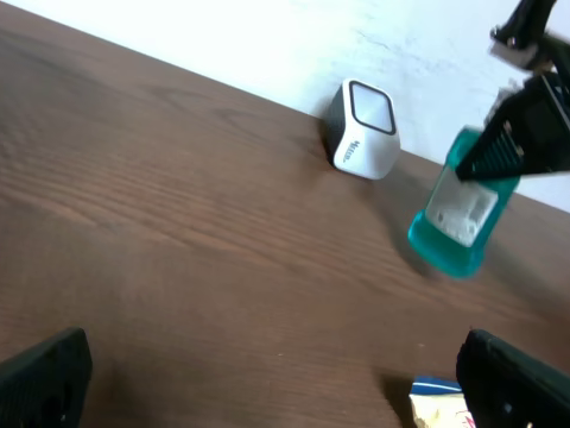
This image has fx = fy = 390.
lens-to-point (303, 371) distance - 27.6 centimetres.
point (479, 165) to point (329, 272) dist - 16.0 centimetres.
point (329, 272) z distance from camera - 36.6 centimetres.
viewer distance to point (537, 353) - 41.3 centimetres.
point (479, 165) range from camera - 33.1 centimetres.
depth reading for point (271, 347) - 27.8 centimetres.
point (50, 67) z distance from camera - 41.9 centimetres.
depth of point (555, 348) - 43.6 centimetres.
